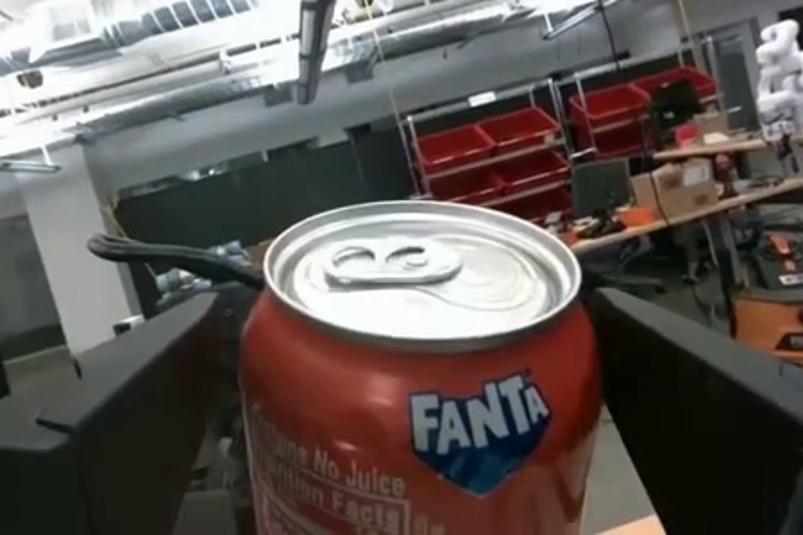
gap fingertips the red can at (419, 371) (m) ... 0.026
